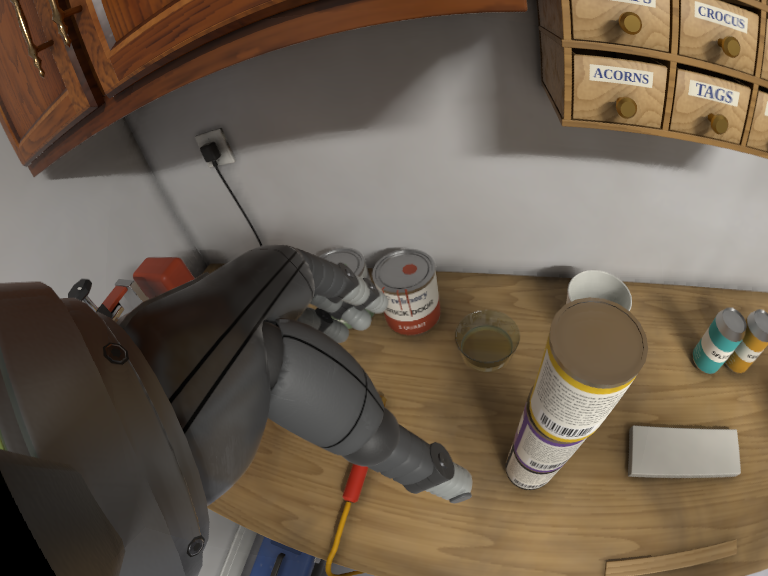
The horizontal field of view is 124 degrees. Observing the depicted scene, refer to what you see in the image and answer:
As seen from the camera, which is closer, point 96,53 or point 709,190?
point 96,53

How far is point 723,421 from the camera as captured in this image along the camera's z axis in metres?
0.372

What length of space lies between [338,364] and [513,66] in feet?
1.712

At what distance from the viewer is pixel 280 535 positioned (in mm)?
432

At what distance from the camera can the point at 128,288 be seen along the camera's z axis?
48.1 centimetres

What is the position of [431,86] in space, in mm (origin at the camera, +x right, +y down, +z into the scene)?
(73, -311, 482)

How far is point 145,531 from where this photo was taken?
27 millimetres

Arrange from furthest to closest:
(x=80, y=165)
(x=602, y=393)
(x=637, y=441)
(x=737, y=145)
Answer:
1. (x=80, y=165)
2. (x=637, y=441)
3. (x=737, y=145)
4. (x=602, y=393)

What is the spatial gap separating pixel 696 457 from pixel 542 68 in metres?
0.630

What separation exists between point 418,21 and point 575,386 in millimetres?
500

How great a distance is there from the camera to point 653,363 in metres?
0.493

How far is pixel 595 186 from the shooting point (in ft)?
1.693

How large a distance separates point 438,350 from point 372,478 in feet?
0.832

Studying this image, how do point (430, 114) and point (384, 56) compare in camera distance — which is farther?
point (430, 114)

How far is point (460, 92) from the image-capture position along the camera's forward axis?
0.477 metres

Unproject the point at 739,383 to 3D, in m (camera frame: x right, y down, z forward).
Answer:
(0.659, 0.177, 0.400)

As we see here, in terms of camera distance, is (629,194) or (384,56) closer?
(384,56)

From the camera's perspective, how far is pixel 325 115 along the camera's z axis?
0.564 meters

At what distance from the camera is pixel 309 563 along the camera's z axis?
3.094 ft

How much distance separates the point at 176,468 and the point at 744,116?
49.7 centimetres

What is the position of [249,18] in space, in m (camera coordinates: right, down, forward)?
(-0.095, -0.190, 0.186)

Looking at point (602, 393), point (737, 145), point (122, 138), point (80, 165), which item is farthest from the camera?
point (122, 138)

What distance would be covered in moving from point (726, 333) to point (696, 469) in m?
0.219
